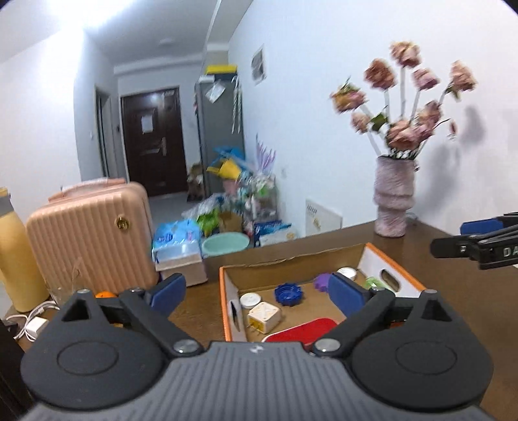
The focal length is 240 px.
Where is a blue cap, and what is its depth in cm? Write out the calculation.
Pixel: (288, 294)
Edges: (274, 294), (302, 294)
Apparent size = 302 − 274 = 28 px
Physical size ≈ 5.3 cm
Depth = focal length × physical size / apparent size = 240 × 5.3 / 28 = 45.4 cm
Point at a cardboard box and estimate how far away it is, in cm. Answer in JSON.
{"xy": [240, 279], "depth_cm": 47.3}
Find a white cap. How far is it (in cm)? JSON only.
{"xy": [249, 300], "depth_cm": 44.6}
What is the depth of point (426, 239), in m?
0.62
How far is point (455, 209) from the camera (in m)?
0.60
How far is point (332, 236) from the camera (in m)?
0.71
